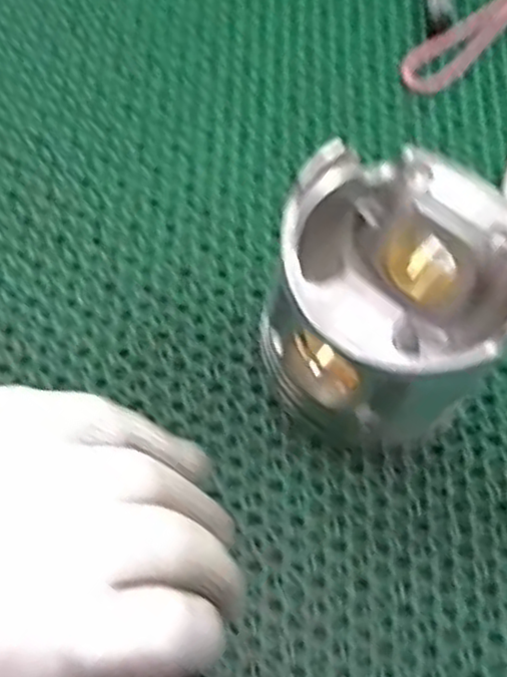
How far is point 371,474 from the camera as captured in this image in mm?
363

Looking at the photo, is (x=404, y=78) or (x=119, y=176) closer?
(x=119, y=176)

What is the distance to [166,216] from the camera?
0.44m

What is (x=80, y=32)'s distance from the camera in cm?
50.0

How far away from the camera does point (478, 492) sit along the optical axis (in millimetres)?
364

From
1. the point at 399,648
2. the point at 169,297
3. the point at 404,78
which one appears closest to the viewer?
the point at 399,648

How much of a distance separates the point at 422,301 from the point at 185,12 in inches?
10.80

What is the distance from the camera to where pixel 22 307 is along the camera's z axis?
39.3 centimetres

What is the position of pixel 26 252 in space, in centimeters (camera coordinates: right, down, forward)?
(-12.9, -4.6, 41.1)

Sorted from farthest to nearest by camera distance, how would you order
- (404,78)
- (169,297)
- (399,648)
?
(404,78), (169,297), (399,648)

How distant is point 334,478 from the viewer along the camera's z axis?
0.36 meters

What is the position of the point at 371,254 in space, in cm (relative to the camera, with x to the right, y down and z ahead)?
(5.6, -3.8, 37.1)

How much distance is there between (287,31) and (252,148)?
0.327 feet

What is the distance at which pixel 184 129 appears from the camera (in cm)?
46.4

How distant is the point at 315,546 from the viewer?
0.34 meters

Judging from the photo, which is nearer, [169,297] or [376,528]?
[376,528]

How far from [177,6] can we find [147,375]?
26.9 cm

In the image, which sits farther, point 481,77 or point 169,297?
point 481,77

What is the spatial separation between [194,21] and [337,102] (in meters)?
0.11

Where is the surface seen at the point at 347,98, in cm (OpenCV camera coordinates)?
(5.6, -14.4, 49.2)

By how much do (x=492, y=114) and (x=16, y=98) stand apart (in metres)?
0.29

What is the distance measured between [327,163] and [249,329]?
0.334 ft

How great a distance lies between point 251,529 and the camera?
1.131 feet
